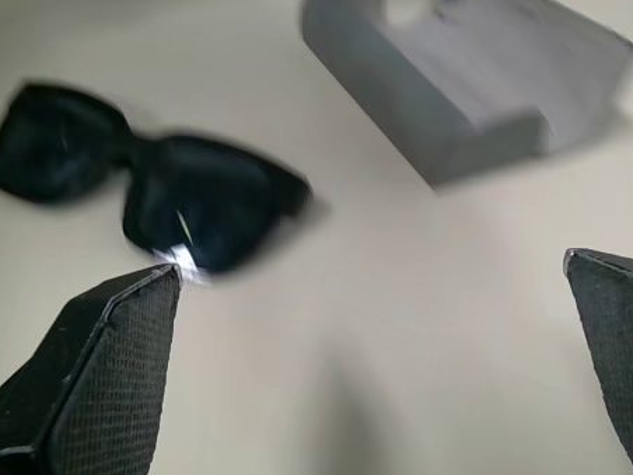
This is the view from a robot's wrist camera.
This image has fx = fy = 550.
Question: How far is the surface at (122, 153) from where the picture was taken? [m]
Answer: about 0.217 m

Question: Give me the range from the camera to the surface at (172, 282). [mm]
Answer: about 94 mm

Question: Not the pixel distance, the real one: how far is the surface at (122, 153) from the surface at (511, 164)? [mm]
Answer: about 163 mm

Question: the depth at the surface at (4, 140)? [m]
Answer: about 0.224 m

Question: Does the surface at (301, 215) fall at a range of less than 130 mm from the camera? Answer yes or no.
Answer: no

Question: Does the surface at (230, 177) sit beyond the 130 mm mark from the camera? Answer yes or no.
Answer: yes

